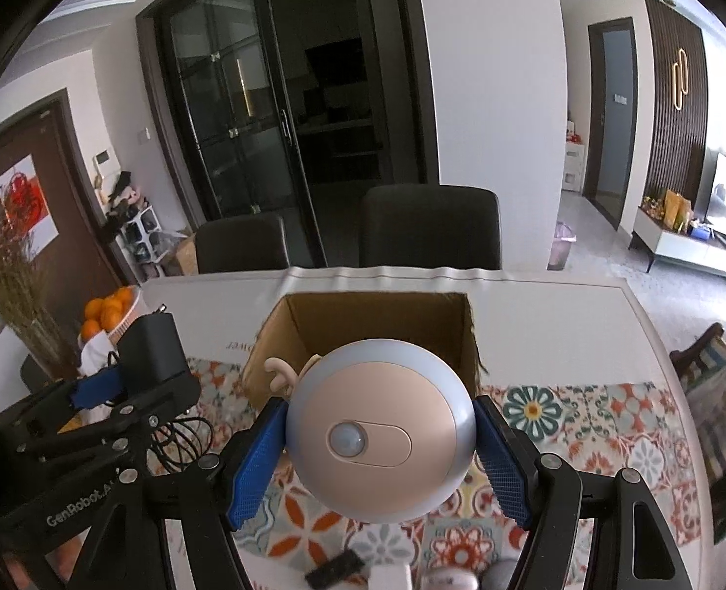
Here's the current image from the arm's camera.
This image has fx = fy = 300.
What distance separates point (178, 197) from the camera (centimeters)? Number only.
166.1

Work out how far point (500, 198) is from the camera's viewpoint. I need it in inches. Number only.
51.0

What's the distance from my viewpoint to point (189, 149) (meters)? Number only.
1.530

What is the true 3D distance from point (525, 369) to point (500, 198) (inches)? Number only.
44.7

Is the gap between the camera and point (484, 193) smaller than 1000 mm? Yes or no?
Yes.

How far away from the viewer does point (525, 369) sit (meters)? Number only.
0.408

